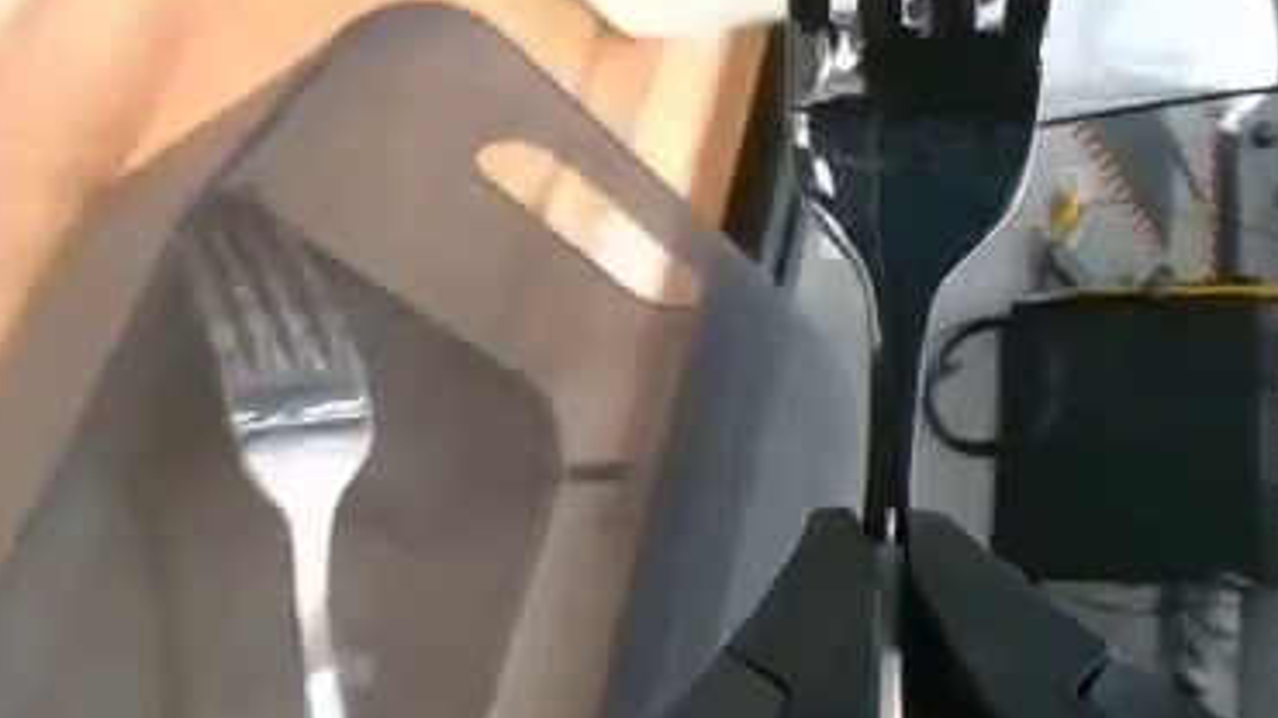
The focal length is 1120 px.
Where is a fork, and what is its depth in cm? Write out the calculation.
Location: (913, 91)
Edge pixels: (792, 130), (1030, 142)
Span in the image = sqrt((1030 - 792)**2 + (142 - 130)**2) = 238 px
Actual span ~ 2.0 cm
Distance = focal length * actual span / span in the image = 1120 * 2.0 / 238 = 9.4 cm
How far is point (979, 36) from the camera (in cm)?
9.3
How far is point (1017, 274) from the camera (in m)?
2.591
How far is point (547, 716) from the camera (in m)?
0.273
